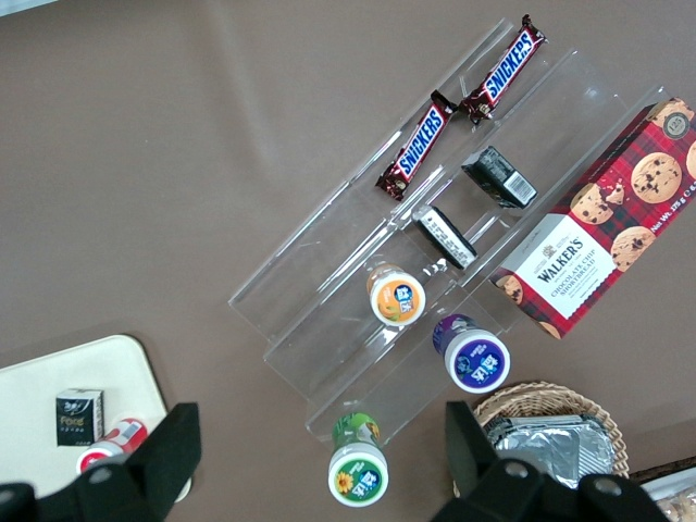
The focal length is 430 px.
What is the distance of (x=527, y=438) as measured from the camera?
0.528 m

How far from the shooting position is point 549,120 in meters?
0.567

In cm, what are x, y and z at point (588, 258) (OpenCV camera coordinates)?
(22.8, 0.0, 42.3)

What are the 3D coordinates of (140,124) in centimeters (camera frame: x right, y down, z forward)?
(-27.4, -17.1, 55.6)

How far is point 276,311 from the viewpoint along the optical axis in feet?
1.912

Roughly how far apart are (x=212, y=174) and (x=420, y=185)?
27.3 cm

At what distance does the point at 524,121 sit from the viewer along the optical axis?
566mm

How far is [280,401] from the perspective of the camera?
23.46 inches

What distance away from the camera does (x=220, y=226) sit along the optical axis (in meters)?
0.572

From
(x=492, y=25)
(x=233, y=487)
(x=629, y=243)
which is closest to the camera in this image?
(x=629, y=243)

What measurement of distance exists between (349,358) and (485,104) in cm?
36.1

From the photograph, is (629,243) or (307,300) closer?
(629,243)

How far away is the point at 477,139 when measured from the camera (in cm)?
56.2

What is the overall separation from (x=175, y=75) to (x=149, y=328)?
333 millimetres

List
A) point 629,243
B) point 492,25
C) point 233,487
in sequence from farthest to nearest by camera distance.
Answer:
1. point 233,487
2. point 492,25
3. point 629,243

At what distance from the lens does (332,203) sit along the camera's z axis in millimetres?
569

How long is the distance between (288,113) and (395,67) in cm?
15.0

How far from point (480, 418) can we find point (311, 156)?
410 mm

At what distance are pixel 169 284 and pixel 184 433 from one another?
49.3 cm

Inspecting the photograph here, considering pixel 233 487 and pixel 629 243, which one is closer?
pixel 629 243

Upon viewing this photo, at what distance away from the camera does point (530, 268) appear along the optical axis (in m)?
0.422

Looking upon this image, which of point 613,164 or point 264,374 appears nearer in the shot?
point 613,164

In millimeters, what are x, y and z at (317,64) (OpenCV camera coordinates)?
(-48, -249, 557)
